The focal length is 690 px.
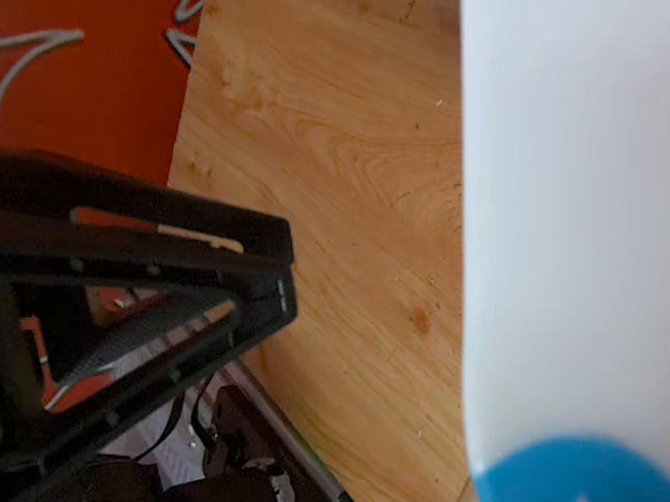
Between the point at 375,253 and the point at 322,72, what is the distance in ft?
0.408

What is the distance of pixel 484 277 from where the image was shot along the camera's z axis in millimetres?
70

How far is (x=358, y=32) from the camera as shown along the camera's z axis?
1.430ft

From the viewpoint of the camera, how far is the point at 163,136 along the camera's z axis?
0.707 m

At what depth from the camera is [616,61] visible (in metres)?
0.060

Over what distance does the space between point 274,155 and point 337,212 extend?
87mm

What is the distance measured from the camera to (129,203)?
22.5 cm

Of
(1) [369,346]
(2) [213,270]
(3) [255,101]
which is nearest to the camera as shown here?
(2) [213,270]

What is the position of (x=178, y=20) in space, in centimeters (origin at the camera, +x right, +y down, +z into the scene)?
(-12.4, -18.8, 67.1)

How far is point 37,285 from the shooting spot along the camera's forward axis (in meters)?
0.207

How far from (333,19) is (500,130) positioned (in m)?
0.413

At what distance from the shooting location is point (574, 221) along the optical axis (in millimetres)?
64

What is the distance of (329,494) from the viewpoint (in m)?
0.455

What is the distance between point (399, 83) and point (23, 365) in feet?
0.840

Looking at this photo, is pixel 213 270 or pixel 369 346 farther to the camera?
pixel 369 346

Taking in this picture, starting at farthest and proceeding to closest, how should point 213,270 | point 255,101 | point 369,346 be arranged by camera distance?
1. point 255,101
2. point 369,346
3. point 213,270

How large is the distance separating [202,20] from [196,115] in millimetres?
73

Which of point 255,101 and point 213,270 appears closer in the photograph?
point 213,270

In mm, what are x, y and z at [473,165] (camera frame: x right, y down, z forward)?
(14, -8, 70)

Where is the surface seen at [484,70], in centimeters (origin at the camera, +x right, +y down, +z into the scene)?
(1.5, -1.7, 6.8)

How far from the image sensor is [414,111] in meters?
0.391
